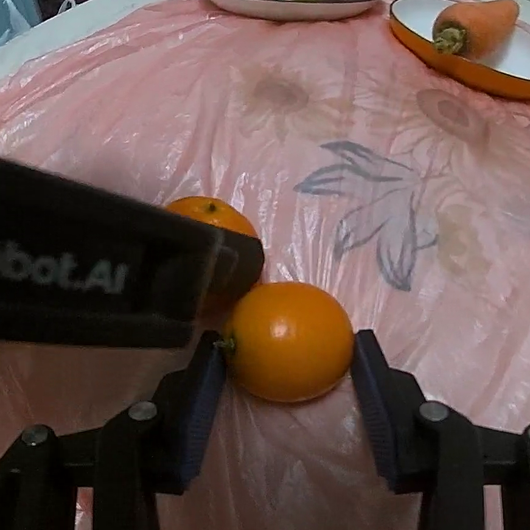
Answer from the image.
### Is the smooth orange more than 2 inches in width? Answer yes or no.
No

### Estimate the distance between the camera and the smooth orange. In inches, please. A rough figure will do. Answer in a sentence.
I'd estimate 4 inches.

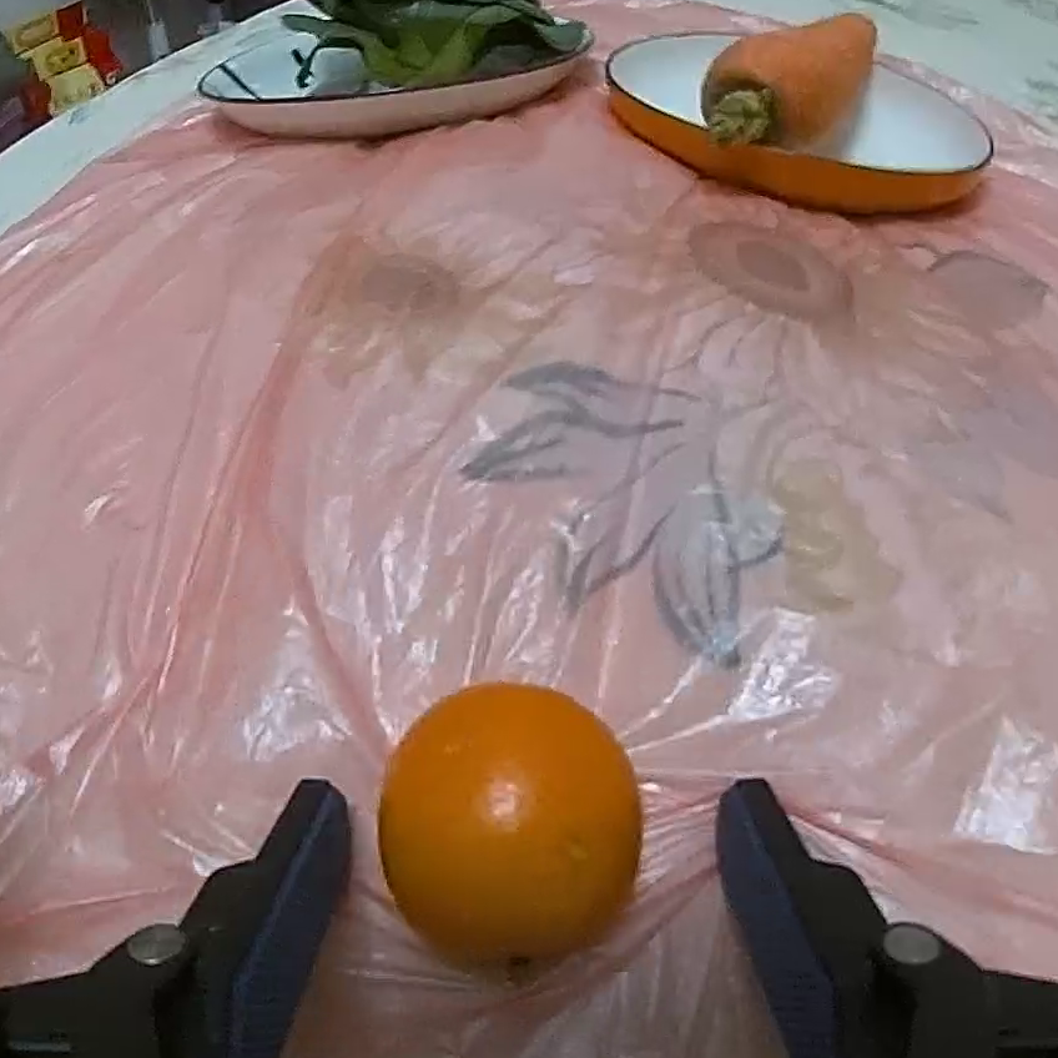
### Is the smaller orange more than 1 inch in width? Answer yes or no.
Yes

### Estimate the distance between the camera and the smaller orange. In inches, please. A rough figure will do. Answer in a sentence.
I'd estimate 4 inches.

